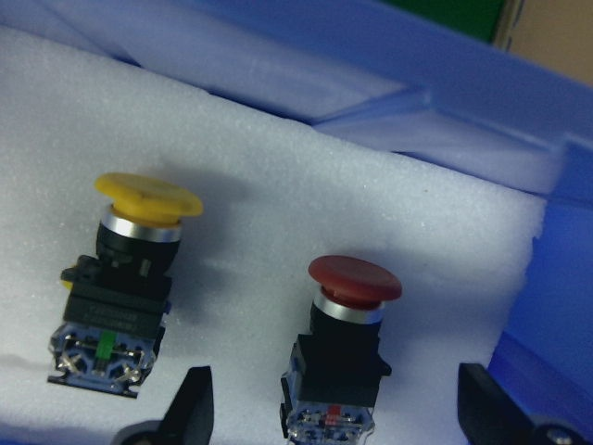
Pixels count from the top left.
the point at (346, 54) z-depth (meters) ... 0.082
the point at (398, 29) z-depth (meters) ... 0.080
the point at (366, 343) z-depth (meters) ... 0.174
the point at (437, 423) z-depth (meters) ... 0.212
the point at (467, 333) z-depth (meters) ... 0.208
the point at (473, 413) z-depth (meters) ... 0.135
the point at (482, 427) depth from viewpoint (meters) ... 0.128
